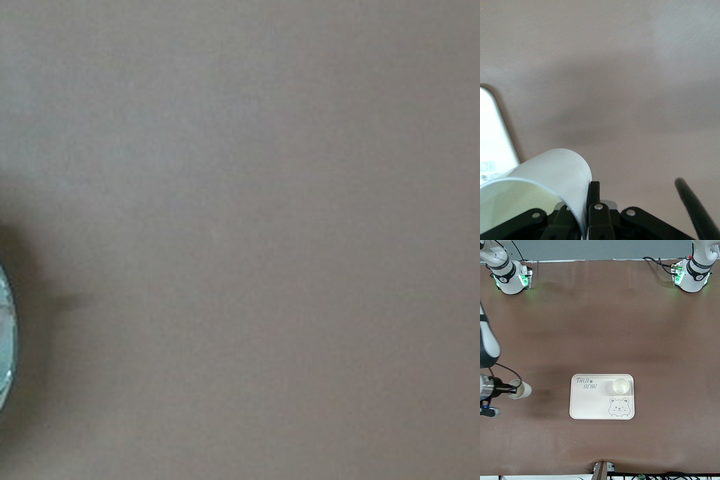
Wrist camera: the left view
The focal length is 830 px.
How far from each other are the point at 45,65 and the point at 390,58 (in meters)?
0.256

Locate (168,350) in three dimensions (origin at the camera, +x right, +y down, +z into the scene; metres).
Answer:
(-0.052, 0.085, 0.661)

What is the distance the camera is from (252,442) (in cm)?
65.8

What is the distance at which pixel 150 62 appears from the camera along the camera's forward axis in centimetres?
63.9

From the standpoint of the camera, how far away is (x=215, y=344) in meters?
0.655

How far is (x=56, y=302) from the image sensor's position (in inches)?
26.44

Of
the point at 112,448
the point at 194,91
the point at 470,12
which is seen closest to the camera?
the point at 470,12

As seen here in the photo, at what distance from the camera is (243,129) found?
0.633 meters

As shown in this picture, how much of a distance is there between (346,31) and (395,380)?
268 mm

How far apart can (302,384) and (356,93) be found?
8.93 inches

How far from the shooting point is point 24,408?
0.685 metres

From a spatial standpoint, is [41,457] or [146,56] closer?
[146,56]

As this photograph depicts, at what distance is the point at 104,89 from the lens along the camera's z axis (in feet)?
2.124

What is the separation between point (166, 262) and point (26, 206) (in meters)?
0.112

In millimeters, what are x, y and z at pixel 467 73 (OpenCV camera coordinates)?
(169, -124, 600)

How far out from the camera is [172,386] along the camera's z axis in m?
0.664

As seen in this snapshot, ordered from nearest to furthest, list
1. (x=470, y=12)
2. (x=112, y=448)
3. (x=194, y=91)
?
(x=470, y=12)
(x=194, y=91)
(x=112, y=448)

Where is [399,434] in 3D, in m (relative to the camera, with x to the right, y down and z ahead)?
(0.124, 0.151, 0.638)

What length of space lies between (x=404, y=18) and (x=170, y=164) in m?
0.206

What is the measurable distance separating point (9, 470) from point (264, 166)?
0.311 m

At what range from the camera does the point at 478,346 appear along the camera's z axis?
62.1 cm

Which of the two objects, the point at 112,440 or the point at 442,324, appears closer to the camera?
the point at 442,324

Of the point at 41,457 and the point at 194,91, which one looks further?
the point at 41,457
